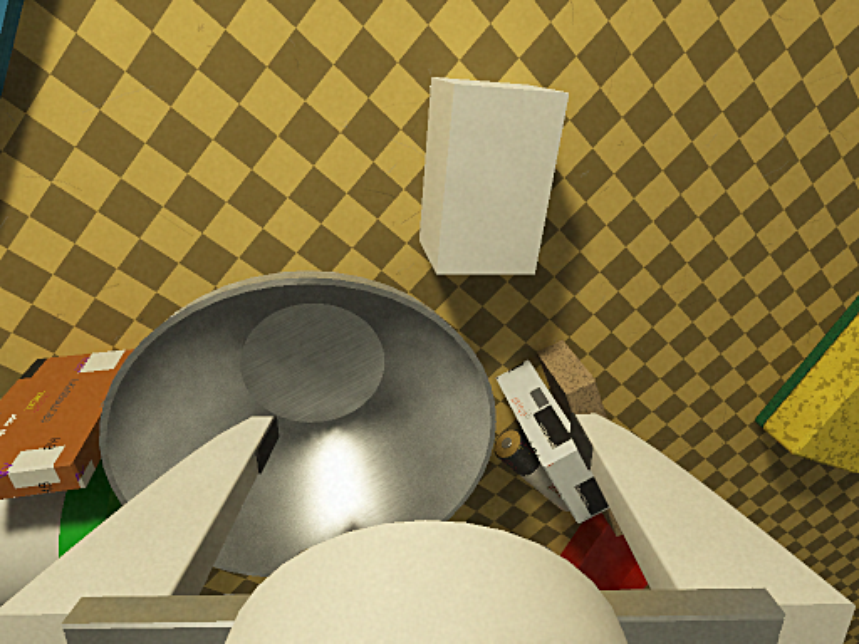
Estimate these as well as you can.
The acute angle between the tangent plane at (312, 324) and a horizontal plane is 0°.
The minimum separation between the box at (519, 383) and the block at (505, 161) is 6.7 centimetres.
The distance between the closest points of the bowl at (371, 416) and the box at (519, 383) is 2.5 centimetres.
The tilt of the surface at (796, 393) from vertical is 3°.
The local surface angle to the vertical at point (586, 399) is 90°.
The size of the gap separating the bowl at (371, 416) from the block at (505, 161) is 1.4 centimetres.
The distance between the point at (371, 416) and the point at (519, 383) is 7.4 centimetres.
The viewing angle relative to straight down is 30°.
